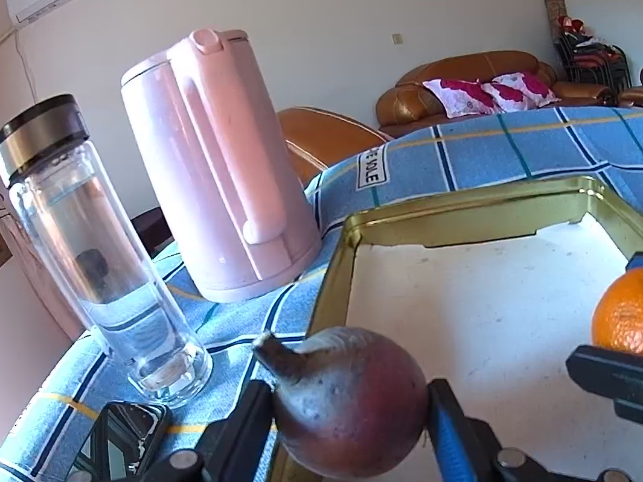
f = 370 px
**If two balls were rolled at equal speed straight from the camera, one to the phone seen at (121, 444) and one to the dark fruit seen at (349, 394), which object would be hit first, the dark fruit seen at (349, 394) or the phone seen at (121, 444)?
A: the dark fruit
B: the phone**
A: the dark fruit

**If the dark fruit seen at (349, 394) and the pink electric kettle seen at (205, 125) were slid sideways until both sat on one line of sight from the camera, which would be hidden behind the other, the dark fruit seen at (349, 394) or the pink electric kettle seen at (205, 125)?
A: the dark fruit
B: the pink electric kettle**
B: the pink electric kettle

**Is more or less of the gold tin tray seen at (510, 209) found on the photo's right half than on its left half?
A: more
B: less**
A: more

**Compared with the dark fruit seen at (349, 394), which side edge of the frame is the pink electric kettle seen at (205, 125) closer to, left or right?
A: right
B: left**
B: left

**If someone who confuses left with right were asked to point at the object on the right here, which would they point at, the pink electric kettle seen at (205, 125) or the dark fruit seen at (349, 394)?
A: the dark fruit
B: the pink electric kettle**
B: the pink electric kettle

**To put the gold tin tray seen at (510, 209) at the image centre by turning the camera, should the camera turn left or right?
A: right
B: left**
A: right

